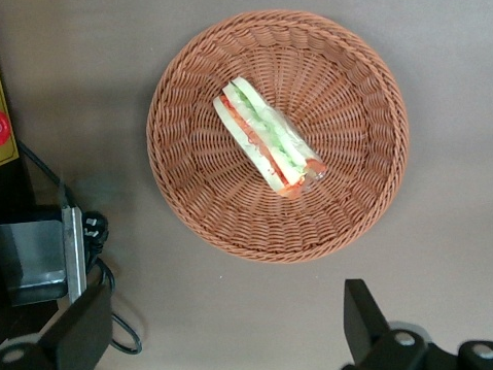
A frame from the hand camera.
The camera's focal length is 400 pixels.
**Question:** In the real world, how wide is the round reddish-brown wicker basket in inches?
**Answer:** 11.6 inches.

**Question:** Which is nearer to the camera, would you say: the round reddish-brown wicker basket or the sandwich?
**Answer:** The sandwich.

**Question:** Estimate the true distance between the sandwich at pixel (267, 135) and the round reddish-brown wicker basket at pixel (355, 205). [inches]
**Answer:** 6.0 inches.

